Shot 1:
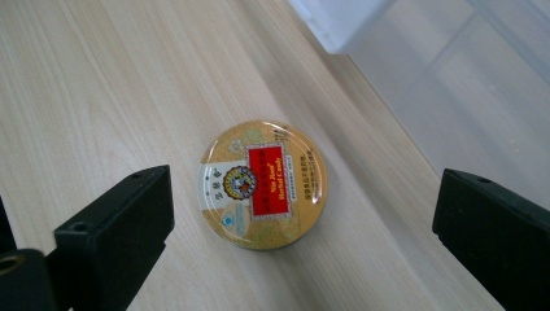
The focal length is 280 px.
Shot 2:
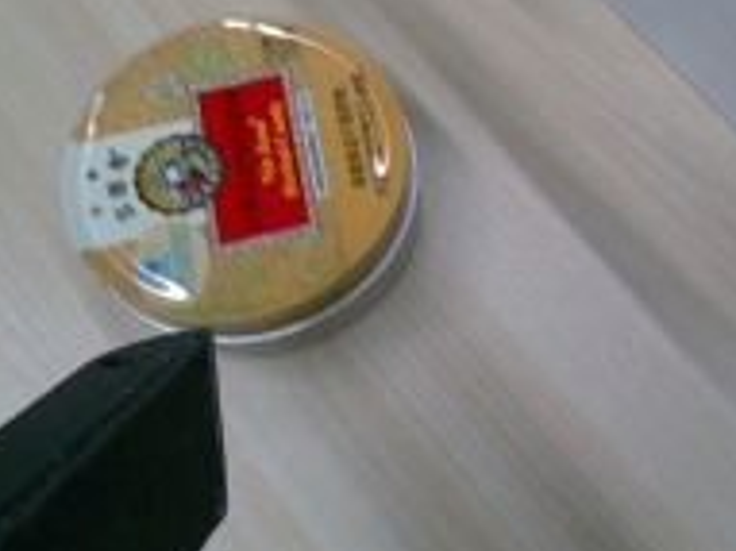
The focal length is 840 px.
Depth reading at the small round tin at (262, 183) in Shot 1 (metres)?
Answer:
0.148 metres
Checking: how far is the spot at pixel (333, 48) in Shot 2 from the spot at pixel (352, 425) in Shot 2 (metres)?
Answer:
0.080 metres
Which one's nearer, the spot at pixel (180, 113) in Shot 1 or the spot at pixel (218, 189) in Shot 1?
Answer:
the spot at pixel (218, 189) in Shot 1
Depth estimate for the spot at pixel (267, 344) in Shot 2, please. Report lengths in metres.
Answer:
0.185 metres
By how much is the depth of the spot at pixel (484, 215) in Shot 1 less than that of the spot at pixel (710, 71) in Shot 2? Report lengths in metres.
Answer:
0.117 metres
